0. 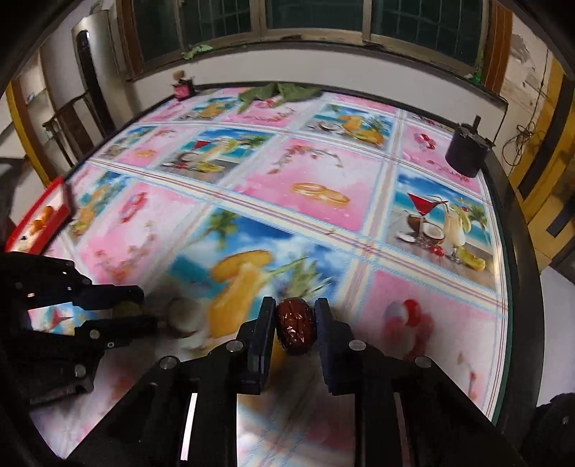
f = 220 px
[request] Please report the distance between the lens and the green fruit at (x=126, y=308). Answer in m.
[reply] 0.124 m
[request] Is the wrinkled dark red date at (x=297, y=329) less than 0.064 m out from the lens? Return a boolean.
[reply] False
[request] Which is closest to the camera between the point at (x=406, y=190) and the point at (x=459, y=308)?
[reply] The point at (x=459, y=308)
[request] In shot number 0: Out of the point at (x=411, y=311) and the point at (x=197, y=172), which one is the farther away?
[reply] The point at (x=197, y=172)
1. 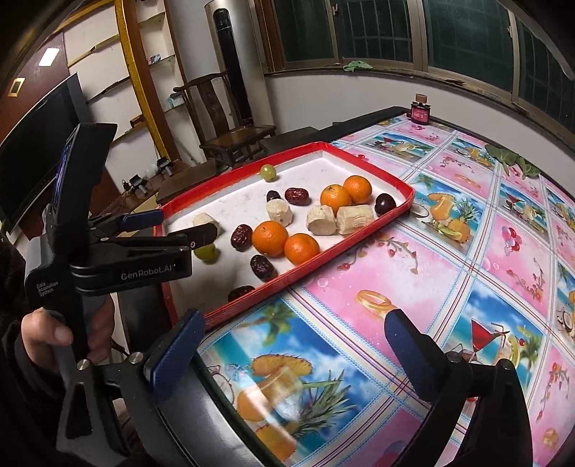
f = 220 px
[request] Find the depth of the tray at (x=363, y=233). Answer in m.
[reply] 0.210 m
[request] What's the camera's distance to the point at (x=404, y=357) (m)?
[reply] 0.075 m
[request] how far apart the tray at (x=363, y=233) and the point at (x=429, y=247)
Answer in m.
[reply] 0.084 m
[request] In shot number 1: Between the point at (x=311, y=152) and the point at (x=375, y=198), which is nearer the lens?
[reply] The point at (x=375, y=198)
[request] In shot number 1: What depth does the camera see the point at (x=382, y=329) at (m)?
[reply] 0.165 m
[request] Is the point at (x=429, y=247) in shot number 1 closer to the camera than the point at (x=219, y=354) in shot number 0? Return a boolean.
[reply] False
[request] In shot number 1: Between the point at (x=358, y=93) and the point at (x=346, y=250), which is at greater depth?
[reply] The point at (x=358, y=93)
